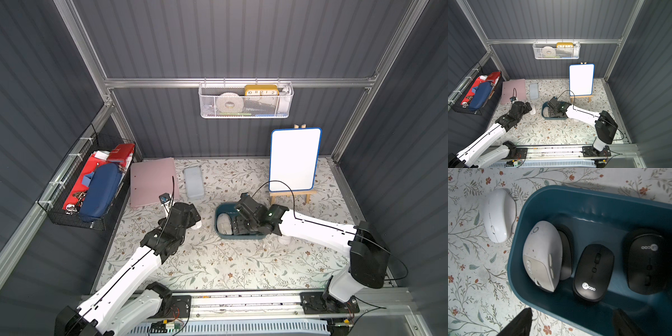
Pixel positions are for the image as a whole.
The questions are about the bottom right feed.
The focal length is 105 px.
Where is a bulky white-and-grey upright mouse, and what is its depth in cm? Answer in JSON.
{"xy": [541, 256], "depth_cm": 13.8}
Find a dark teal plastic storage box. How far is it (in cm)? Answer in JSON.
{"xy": [589, 193], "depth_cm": 13.4}
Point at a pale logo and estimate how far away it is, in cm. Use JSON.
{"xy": [585, 286], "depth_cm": 16.5}
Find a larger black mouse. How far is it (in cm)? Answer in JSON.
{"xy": [646, 261], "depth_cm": 14.9}
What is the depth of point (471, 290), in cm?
25.0
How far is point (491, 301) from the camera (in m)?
0.237
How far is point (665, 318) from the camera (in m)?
0.143
